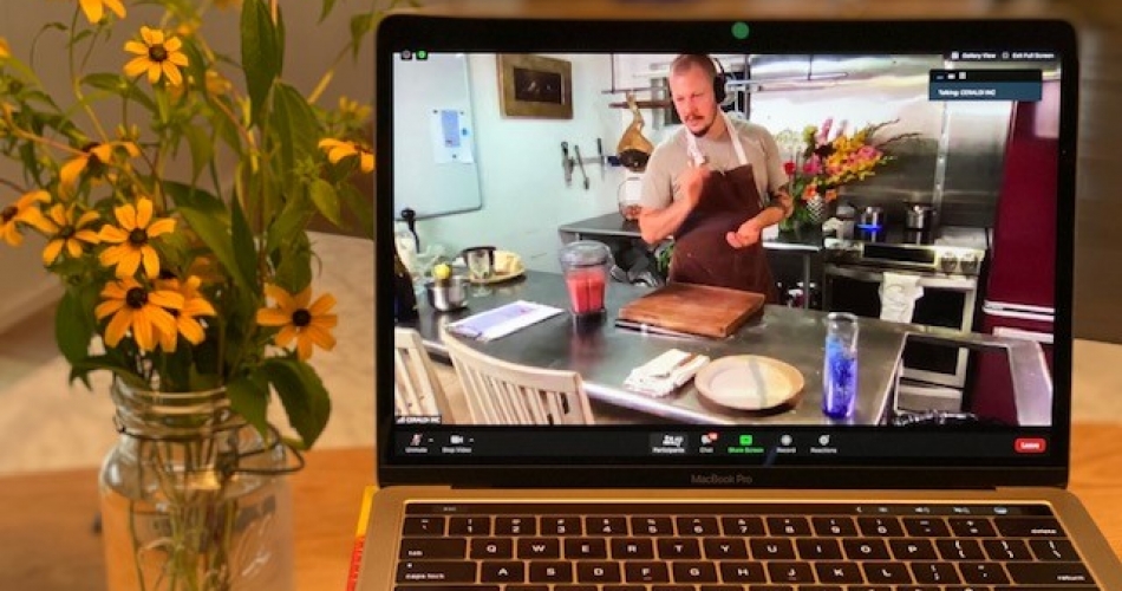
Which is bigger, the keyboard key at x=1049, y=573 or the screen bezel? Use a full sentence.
Of the screen bezel and the keyboard key at x=1049, y=573, the object with the longer maximum extent is the screen bezel.
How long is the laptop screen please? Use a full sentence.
The maximum extent of the laptop screen is roughly 29.9 centimetres.
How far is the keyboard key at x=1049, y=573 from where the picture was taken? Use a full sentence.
Relative to the camera, the keyboard key at x=1049, y=573 sits at a depth of 69.2 centimetres.
